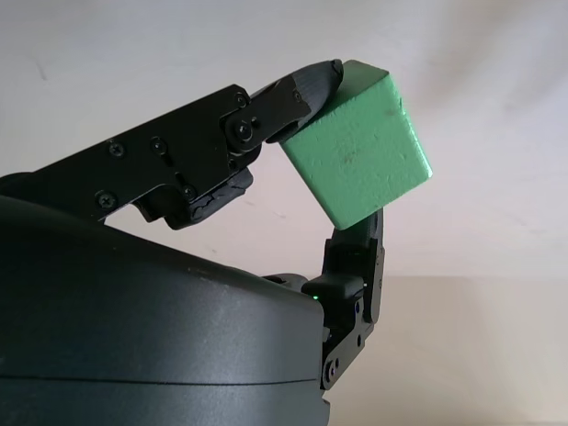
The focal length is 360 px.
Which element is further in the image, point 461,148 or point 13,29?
point 461,148

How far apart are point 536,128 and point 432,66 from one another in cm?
14.9

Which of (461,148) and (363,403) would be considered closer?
(461,148)

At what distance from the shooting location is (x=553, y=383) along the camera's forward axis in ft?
2.08

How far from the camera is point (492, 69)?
28.4cm

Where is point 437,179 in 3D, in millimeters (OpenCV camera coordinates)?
(172, -38, 401)

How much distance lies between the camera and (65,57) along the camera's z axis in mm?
260

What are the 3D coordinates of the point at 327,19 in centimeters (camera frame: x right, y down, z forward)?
(3.0, -13.1, 24.3)

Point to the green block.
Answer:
(359,155)

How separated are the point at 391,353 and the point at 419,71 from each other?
0.50 meters

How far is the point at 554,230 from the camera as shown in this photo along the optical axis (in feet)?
1.70

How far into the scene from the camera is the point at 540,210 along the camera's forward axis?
18.43 inches

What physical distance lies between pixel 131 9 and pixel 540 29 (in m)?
0.29

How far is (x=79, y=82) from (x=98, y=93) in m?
0.01

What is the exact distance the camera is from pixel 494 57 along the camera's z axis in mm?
275

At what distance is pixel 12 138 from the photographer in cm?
32.6

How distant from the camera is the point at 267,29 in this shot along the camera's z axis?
24.7 cm
